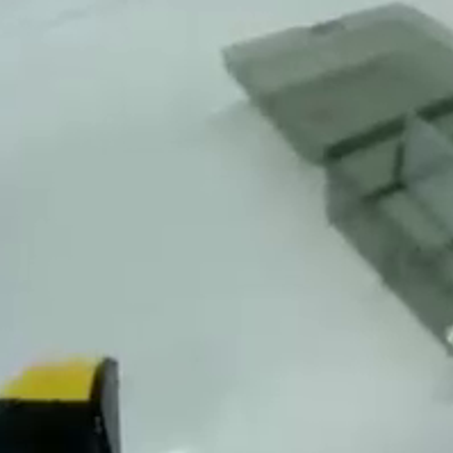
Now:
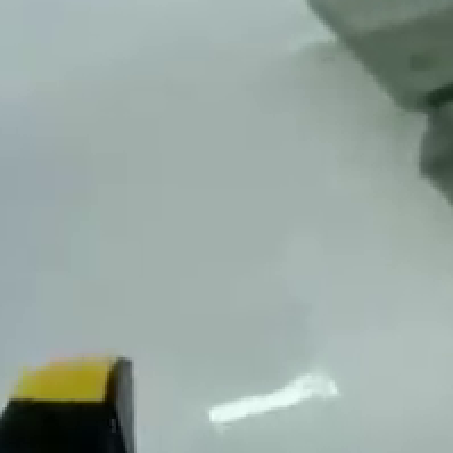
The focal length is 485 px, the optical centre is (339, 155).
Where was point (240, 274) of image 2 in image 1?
[163, 321]
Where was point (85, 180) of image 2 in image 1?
[29, 239]
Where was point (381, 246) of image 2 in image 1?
[288, 292]
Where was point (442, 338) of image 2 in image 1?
[344, 373]
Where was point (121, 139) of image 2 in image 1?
[60, 201]
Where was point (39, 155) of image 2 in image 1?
out of view
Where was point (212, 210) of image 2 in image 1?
[139, 264]
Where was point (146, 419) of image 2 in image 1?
out of view
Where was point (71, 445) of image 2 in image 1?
on the gripper
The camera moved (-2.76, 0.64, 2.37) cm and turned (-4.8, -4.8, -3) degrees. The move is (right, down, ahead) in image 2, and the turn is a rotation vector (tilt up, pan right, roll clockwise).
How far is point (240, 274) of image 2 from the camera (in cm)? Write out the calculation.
Match in image 1: (163, 321)
Lens distortion: too large to triangulate
Depth by eye ≈ 20.4 cm
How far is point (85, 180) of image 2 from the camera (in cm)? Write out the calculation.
Match in image 1: (29, 239)
Lens distortion: too large to triangulate
Depth by eye ≈ 23.5 cm
